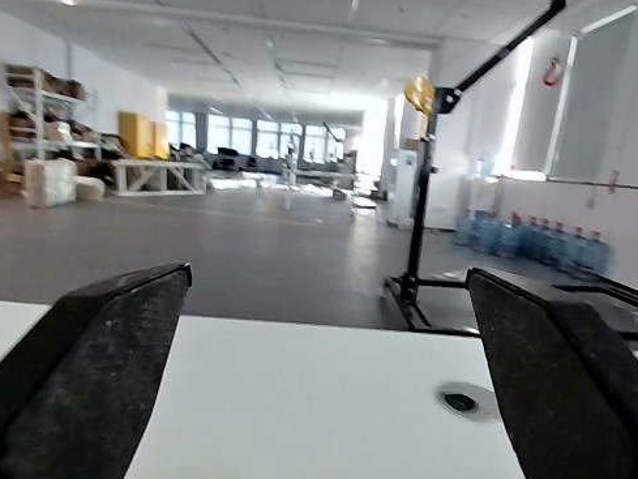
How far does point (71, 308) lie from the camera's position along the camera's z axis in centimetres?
6.7

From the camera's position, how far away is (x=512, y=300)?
0.248 ft

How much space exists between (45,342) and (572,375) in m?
0.079

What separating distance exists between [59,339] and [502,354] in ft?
0.256

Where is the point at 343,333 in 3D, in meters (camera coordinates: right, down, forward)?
(0.025, 0.096, 0.399)

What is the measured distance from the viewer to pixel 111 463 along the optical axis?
0.222ft

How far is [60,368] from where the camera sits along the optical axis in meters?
0.057

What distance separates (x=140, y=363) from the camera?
77 millimetres

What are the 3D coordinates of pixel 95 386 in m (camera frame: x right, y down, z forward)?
(-0.035, 0.023, 0.064)

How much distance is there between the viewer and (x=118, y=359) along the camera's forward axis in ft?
0.228

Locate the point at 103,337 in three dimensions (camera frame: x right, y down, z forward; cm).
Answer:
(-3.5, 1.6, 6.6)

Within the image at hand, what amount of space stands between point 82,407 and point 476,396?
0.314m

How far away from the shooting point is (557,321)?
6.3 centimetres

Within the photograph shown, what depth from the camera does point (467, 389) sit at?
318 millimetres

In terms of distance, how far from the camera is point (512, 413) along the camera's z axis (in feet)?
0.240
